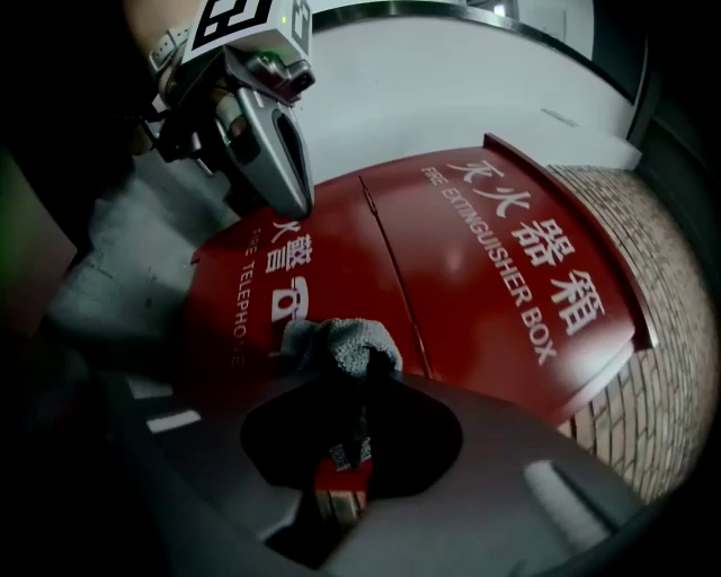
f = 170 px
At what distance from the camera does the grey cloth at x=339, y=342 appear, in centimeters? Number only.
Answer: 10
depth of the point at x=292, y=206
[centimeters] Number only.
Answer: 12
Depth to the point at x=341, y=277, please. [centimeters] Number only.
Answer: 15
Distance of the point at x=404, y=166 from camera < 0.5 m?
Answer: yes
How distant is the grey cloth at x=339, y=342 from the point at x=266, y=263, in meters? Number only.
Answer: 0.14
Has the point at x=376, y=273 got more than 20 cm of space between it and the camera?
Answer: no
